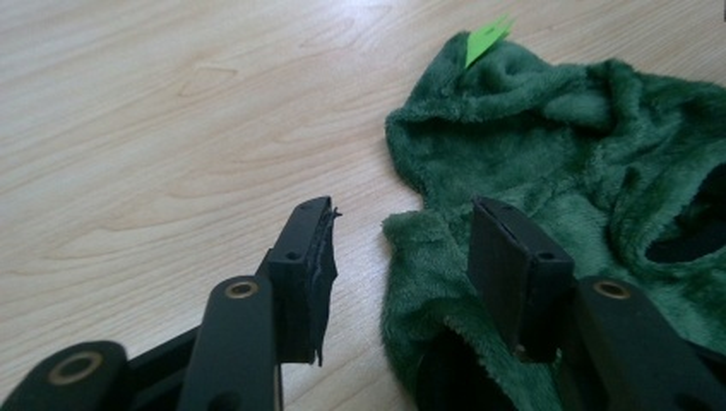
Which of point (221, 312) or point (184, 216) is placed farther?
point (184, 216)

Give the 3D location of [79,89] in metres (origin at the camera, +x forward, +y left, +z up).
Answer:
(0.187, 0.144, 0.059)

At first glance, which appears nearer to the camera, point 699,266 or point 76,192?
point 699,266

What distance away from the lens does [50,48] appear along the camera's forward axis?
197 millimetres

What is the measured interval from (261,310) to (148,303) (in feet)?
0.361

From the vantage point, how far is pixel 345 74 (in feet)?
0.647

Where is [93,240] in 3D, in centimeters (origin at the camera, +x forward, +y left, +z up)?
(15.6, 11.4, -1.5)

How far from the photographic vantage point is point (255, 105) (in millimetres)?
187

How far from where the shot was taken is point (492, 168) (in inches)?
6.74

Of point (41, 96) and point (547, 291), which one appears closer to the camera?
point (547, 291)

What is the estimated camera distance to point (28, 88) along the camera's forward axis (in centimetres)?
18.6

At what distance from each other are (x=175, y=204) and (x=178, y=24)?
112 millimetres

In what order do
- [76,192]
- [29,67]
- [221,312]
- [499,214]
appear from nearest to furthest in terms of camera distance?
[221,312], [499,214], [76,192], [29,67]

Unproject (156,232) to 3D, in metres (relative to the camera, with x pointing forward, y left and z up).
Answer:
(0.159, 0.089, -0.011)

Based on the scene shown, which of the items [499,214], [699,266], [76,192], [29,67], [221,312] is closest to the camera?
[221,312]

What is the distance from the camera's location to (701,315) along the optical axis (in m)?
0.136

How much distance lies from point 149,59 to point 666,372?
0.773 feet

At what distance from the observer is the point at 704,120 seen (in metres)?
0.150

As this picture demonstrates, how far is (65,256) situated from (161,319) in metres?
0.051

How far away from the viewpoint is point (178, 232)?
0.159 m

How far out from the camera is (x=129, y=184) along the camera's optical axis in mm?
167

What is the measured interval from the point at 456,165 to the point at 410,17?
0.345 feet

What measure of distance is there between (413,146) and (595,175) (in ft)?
0.254
